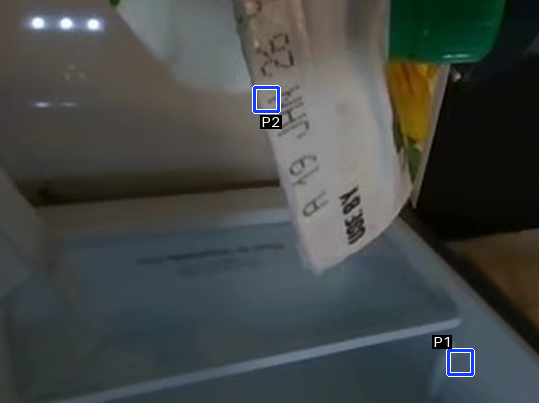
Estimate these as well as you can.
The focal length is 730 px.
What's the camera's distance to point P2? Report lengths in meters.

0.073

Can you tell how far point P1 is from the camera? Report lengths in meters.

0.661

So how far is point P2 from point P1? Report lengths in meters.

0.633

